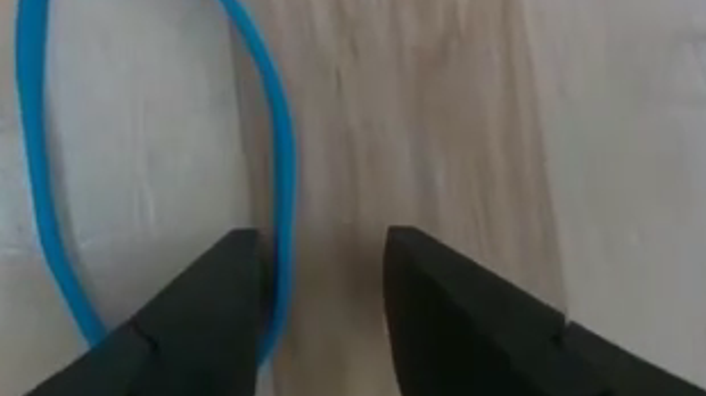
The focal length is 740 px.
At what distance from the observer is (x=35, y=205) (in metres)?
0.102

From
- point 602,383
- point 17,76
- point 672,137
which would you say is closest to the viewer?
point 602,383

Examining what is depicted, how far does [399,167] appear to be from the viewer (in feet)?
0.374

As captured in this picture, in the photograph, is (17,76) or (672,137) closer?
(17,76)

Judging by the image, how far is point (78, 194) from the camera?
0.105 metres

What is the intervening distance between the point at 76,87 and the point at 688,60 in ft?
0.315

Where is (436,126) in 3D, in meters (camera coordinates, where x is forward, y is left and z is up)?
(0.115, -0.012, 0.011)

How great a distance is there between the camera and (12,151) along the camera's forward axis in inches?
4.04

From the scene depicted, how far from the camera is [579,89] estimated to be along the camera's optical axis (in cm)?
11.9

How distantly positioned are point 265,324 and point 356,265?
0.016 m

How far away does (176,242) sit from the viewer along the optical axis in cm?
10.8

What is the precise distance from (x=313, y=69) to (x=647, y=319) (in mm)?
65

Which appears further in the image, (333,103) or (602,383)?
(333,103)

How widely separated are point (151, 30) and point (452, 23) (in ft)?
0.152

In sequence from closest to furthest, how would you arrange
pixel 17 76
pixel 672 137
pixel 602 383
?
pixel 602 383 → pixel 17 76 → pixel 672 137

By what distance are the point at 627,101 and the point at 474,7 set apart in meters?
0.028

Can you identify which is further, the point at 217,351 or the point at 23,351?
the point at 23,351

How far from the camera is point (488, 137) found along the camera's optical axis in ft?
0.383

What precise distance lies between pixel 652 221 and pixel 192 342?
8.1cm

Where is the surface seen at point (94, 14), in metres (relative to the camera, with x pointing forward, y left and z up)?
(0.104, 0.039, 0.027)

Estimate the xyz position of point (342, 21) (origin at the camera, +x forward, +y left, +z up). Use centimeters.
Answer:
(11.2, 0.2, 2.7)

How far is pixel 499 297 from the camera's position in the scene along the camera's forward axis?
0.085 m

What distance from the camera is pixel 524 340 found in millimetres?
75
